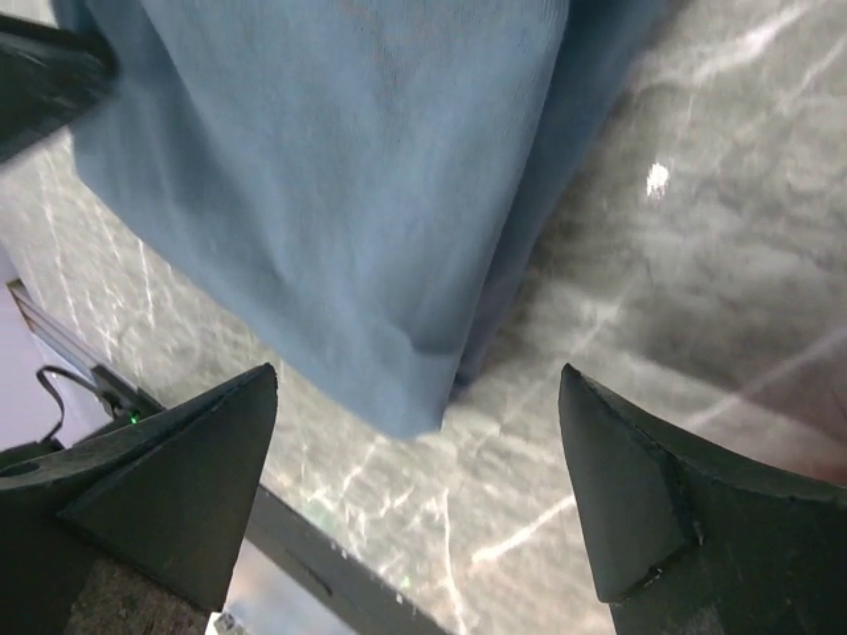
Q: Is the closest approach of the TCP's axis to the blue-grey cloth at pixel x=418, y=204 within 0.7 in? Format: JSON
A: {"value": false}
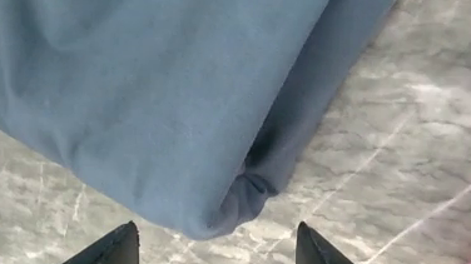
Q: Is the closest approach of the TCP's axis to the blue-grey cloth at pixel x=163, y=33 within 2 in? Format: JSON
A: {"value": true}
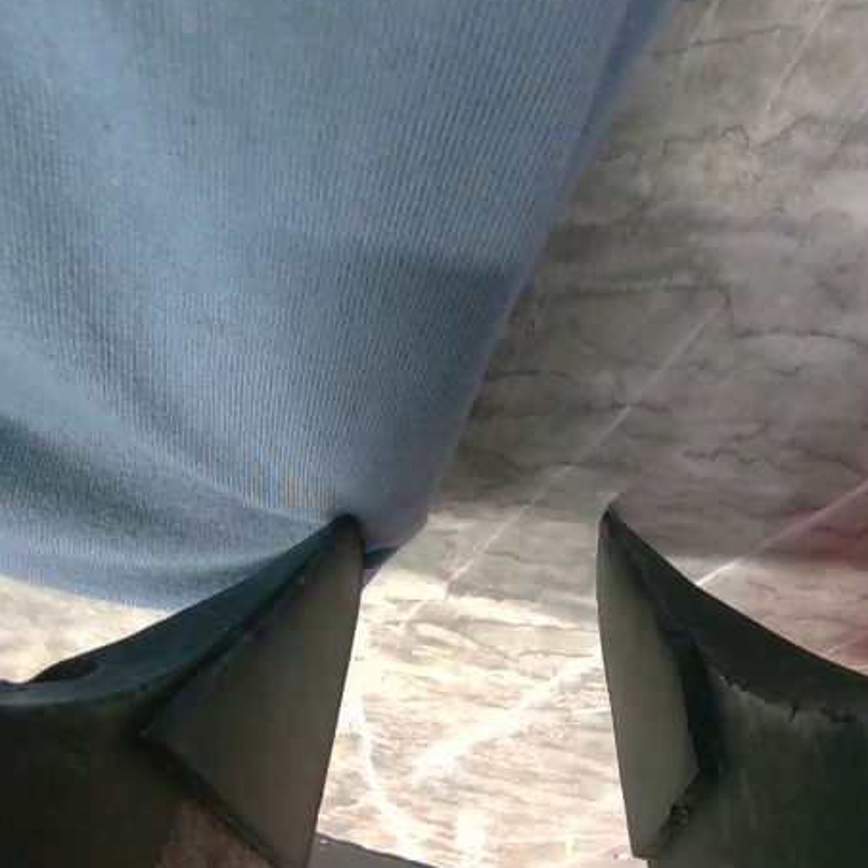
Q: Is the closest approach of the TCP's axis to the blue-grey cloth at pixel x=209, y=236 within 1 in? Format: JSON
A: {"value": false}
